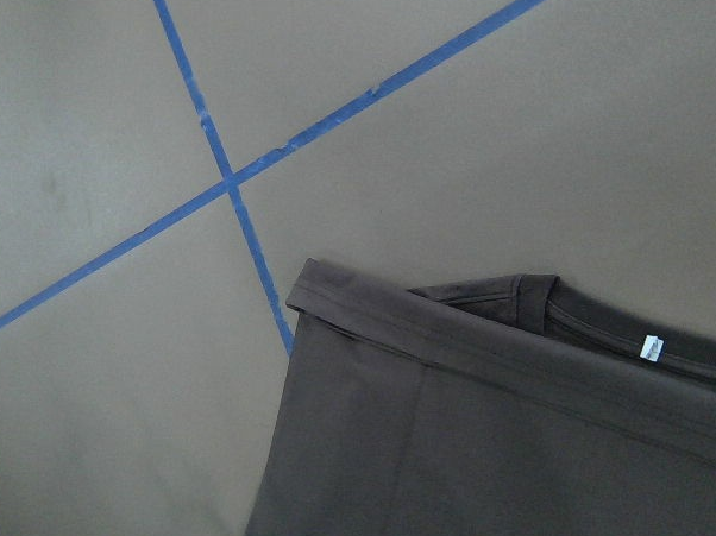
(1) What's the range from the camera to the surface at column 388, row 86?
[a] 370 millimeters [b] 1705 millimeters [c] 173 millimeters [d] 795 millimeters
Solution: a
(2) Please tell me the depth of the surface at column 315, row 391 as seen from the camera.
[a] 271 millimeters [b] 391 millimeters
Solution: b
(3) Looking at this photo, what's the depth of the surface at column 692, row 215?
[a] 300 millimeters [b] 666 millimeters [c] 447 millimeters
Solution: a
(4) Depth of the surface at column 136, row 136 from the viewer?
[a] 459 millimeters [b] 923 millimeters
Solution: a
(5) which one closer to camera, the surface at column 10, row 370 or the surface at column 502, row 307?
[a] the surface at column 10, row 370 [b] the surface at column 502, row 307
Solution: b
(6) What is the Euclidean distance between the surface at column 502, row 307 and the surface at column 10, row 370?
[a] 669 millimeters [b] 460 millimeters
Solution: b
